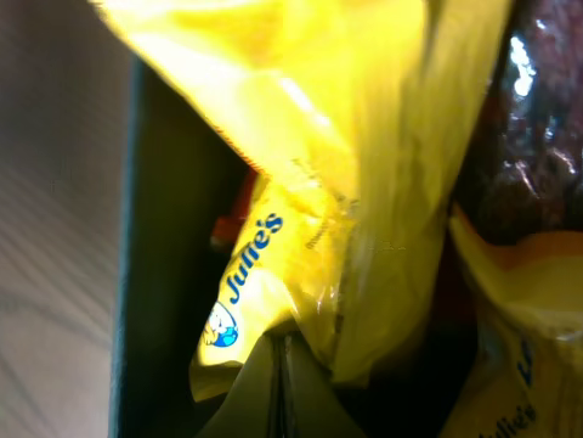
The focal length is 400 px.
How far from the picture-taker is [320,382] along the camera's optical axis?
0.07 meters

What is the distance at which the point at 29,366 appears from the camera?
20.2 centimetres

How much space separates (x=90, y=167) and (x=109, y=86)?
1.40 inches

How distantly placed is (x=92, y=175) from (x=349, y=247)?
13.3cm

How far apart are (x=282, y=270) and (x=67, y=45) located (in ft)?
0.48

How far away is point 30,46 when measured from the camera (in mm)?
167

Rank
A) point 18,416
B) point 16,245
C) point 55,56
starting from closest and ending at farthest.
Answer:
point 55,56, point 16,245, point 18,416

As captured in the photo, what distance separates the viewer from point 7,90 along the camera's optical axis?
175 mm

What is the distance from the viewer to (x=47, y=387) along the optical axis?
20.1 cm

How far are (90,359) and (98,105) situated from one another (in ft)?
0.39

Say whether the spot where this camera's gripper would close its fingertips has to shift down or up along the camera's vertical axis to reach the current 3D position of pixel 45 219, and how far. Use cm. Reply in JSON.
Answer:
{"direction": "up", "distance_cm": 3.4}

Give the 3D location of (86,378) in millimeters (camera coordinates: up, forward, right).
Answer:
(-79, 191, -102)

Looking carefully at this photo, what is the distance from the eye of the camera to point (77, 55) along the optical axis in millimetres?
161

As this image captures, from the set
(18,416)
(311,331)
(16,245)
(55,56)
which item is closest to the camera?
(311,331)

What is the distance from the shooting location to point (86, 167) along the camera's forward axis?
169mm

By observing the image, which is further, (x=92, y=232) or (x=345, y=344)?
(x=92, y=232)

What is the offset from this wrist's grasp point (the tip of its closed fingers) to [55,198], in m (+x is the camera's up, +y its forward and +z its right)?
(0.044, 0.082, -0.106)

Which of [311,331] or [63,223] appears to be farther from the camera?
[63,223]

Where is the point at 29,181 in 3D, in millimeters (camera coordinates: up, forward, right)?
(17, 180, -123)

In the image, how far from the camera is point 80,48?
0.16m

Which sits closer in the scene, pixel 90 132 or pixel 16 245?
pixel 90 132

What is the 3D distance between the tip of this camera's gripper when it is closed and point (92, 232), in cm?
12.1

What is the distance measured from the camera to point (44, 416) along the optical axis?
0.675 ft

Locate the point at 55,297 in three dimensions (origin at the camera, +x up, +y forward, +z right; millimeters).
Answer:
(-38, 188, -116)

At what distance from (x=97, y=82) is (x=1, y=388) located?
179 mm

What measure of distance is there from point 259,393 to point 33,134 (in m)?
0.17
